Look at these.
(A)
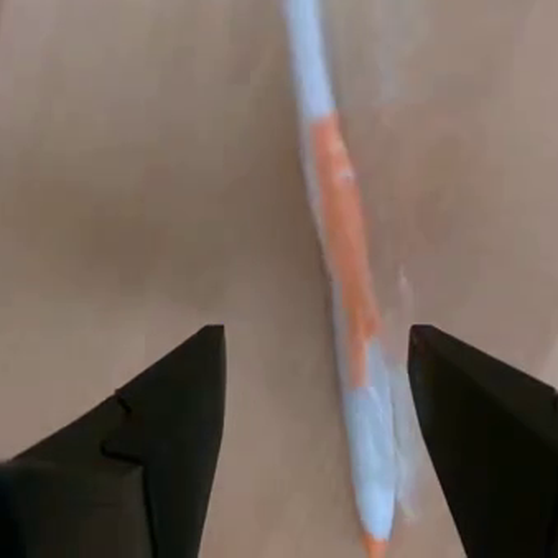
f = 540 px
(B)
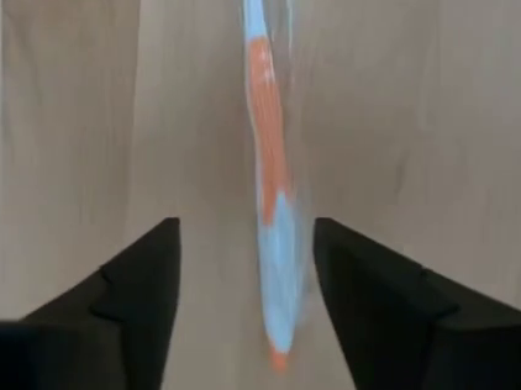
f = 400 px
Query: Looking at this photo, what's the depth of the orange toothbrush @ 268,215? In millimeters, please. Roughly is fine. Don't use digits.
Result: one hundred forty-two millimetres
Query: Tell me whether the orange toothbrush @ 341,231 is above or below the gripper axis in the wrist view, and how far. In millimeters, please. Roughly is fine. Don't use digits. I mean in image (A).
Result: up twenty millimetres
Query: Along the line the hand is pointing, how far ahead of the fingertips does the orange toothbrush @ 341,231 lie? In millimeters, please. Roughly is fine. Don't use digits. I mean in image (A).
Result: seventeen millimetres
